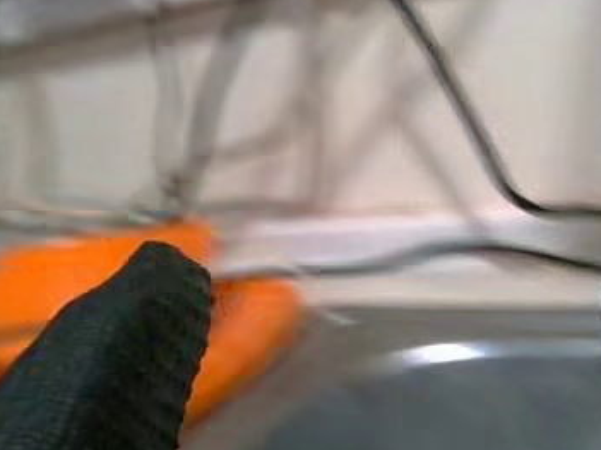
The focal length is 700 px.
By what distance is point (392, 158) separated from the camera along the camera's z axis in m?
0.450

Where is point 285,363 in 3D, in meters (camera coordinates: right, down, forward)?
(-0.007, 0.074, 0.368)

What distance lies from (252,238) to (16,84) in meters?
0.253

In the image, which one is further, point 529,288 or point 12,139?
point 12,139

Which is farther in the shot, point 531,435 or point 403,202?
point 403,202

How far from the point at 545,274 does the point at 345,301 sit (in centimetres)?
12.0

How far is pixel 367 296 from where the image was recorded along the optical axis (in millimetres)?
418

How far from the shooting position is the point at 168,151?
53.0cm

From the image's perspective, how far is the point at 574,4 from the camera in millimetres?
365

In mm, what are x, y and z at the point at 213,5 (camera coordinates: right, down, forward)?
(-57, -147, 470)

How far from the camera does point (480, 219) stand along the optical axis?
16.89 inches

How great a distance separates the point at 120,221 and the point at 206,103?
0.125 metres

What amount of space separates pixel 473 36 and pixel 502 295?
0.153m

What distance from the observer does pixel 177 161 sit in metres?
0.529

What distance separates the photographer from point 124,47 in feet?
1.724

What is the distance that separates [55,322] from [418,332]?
0.303 metres

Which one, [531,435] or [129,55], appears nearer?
[531,435]

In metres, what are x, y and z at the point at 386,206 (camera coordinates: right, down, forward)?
(0.059, -0.013, 0.465)

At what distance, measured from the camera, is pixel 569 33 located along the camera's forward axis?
371 mm

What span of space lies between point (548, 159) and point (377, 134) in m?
0.111

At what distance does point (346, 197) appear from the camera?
47.6 cm

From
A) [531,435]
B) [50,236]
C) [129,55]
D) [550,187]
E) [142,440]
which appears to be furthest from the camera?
[50,236]

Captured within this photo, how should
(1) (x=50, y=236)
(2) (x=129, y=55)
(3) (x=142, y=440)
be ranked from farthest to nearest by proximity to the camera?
(1) (x=50, y=236) → (2) (x=129, y=55) → (3) (x=142, y=440)
